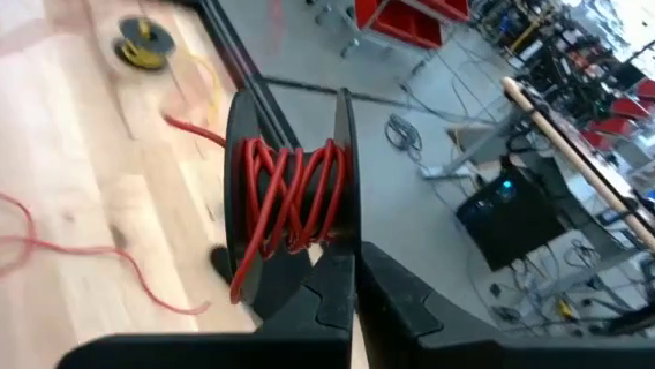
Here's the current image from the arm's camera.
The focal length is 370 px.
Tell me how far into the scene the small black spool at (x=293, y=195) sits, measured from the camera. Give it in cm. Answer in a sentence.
The camera is 12 centimetres from the small black spool at (x=293, y=195).

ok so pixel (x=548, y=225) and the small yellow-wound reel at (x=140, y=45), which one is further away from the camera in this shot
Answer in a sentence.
Pixel (x=548, y=225) is more distant.

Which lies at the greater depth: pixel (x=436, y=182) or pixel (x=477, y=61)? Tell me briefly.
Pixel (x=477, y=61), by depth.

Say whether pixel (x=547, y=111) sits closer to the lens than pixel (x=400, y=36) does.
yes

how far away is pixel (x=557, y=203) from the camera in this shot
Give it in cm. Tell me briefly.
Around 207 centimetres.

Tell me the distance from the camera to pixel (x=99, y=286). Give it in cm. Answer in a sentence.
It's roughly 29 centimetres from the lens.

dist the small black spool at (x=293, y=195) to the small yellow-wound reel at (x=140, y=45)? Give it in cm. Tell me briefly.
Approximately 44 centimetres.

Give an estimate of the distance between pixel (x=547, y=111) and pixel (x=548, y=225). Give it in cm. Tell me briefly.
Around 62 centimetres.

